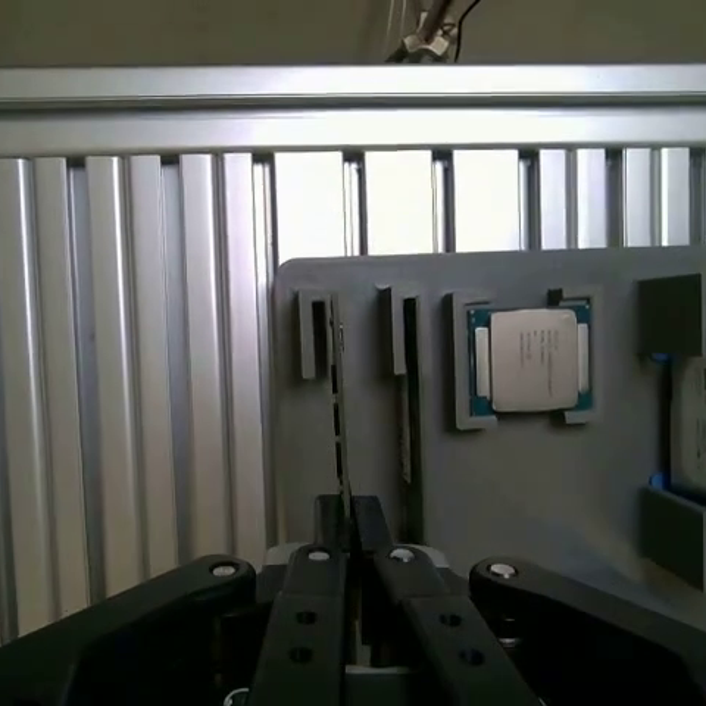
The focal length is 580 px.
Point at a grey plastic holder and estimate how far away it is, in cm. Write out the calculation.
Pixel: (540, 489)
Edge pixels: (275, 443), (659, 441)
Size in pixels = √((659 - 275)² + (443 - 441)²) = 384 px
Physical size ≈ 17.1 cm
Distance = focal length × physical size / size in pixels = 580 × 17.1 / 384 = 25.8 cm
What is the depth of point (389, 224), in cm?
25.4
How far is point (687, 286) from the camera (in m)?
0.223
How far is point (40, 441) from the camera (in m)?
0.251
